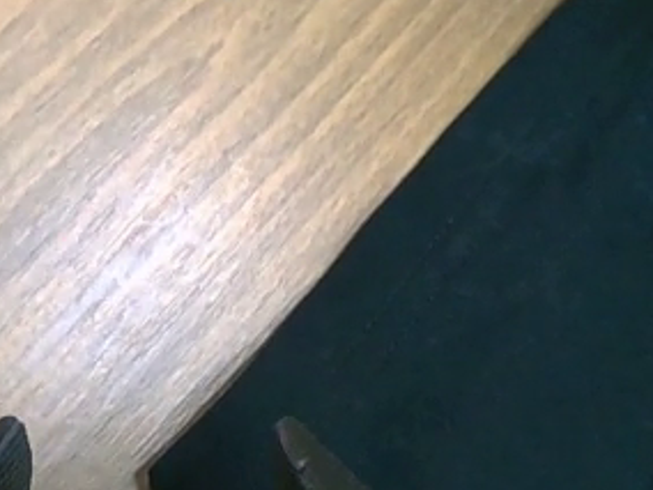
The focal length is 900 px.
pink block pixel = not in this picture
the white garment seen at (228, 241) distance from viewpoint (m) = not in frame
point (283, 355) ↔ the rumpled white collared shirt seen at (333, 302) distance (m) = not in frame
